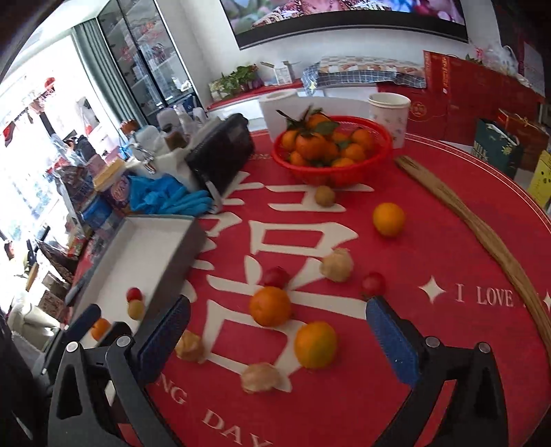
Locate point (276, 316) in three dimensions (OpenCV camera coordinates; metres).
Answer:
(-0.001, 0.066, 0.163)

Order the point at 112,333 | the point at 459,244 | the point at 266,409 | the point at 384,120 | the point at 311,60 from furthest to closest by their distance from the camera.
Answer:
the point at 311,60, the point at 384,120, the point at 459,244, the point at 266,409, the point at 112,333

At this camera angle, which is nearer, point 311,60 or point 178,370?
point 178,370

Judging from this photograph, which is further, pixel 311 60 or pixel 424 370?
pixel 311 60

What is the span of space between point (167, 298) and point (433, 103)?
1.438m

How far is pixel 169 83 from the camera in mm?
1523

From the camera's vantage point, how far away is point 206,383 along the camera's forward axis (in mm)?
157

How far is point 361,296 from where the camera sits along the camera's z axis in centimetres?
17.5

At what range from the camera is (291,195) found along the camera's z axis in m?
0.287

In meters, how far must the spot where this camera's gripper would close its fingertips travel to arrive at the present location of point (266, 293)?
0.044

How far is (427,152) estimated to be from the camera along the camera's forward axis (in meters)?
0.273

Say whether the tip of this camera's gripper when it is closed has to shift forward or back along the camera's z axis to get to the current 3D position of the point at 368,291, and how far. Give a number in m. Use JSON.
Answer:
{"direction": "forward", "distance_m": 0.031}

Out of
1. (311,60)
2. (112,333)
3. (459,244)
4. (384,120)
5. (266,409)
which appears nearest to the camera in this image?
(112,333)

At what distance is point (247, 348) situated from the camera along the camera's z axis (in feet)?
0.567

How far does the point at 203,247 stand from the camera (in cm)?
27.1

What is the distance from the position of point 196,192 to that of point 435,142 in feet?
1.419

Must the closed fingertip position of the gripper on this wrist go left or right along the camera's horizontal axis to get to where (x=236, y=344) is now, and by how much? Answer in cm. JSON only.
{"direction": "left", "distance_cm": 4.0}

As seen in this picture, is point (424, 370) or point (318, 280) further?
point (318, 280)

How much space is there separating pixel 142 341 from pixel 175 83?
7.646ft

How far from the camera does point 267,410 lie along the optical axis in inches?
5.19

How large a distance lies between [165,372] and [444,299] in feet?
0.944

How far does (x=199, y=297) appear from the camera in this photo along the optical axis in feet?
0.729

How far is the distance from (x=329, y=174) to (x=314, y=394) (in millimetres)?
220

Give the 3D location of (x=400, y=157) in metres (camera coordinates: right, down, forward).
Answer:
(0.186, -0.119, 0.267)

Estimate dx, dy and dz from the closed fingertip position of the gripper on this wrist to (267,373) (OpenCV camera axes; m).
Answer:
(-0.009, 0.070, 0.010)

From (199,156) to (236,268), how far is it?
0.167 m

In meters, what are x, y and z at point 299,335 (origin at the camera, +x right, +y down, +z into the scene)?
(0.016, 0.074, 0.145)
